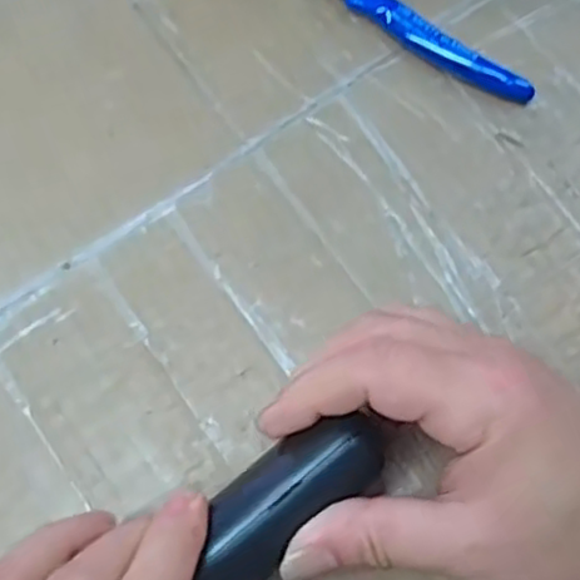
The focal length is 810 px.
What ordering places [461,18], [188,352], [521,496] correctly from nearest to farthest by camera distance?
[521,496] → [188,352] → [461,18]

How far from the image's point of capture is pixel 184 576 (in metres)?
0.245

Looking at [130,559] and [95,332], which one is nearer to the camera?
[130,559]

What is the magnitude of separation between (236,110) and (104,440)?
148mm

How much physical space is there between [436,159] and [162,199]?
119 millimetres

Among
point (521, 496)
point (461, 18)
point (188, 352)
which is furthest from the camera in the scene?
point (461, 18)

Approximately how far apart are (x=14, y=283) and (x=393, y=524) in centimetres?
18.6

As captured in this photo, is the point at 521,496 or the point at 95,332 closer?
the point at 521,496

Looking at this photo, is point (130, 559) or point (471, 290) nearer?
point (130, 559)

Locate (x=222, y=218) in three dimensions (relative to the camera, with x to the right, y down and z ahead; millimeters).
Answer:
(-28, -30, 344)

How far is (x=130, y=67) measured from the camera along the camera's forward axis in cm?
36.4

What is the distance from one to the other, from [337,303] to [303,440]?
77 mm

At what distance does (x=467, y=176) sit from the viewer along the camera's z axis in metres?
0.345

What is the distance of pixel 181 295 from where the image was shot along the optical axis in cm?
33.7

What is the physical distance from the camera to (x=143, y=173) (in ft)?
1.152

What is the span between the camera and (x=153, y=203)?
34.7 cm

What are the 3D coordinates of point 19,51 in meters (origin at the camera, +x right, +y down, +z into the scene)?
(-0.119, -0.105, 0.367)

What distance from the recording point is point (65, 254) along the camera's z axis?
345 mm

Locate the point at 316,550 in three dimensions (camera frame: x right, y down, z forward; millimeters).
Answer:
(8, 80, 255)

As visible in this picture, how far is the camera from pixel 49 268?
0.344 metres

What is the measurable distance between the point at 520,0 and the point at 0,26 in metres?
0.236

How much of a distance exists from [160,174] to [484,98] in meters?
0.145

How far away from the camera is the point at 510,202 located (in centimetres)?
34.0
